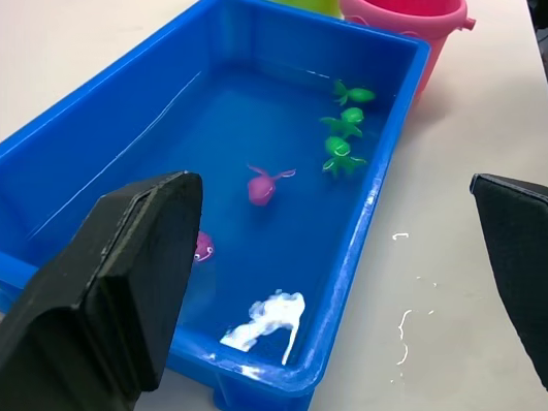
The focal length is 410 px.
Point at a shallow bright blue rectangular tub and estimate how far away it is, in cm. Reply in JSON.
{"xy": [226, 90], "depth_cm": 37.8}
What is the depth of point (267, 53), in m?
0.37
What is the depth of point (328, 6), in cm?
39.9
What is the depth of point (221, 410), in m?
0.20
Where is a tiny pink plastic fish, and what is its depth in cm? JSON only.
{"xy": [263, 185], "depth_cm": 28.1}
